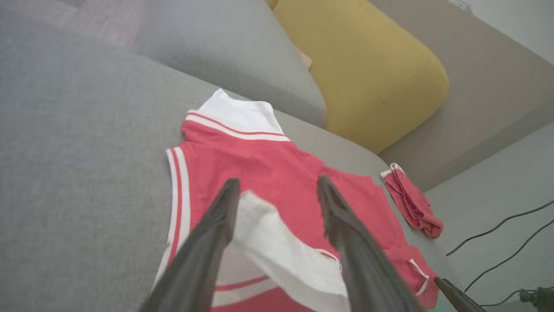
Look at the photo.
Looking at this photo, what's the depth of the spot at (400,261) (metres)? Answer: 0.312 m
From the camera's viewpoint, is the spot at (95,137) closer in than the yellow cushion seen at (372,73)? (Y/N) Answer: Y
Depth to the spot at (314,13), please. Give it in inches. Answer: 40.6 in
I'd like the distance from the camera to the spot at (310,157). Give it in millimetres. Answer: 324 mm
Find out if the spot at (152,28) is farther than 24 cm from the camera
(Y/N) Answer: Y
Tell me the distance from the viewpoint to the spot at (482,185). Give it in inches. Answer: 34.5 in
